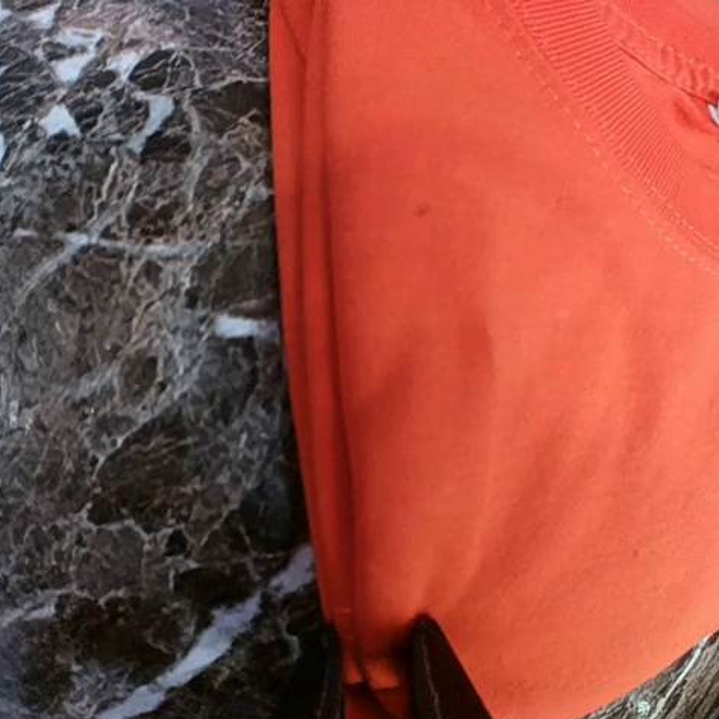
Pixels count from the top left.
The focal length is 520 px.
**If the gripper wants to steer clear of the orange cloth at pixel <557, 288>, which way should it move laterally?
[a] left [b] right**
[a] left

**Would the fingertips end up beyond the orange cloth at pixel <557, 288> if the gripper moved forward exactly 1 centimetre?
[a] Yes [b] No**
[b] No

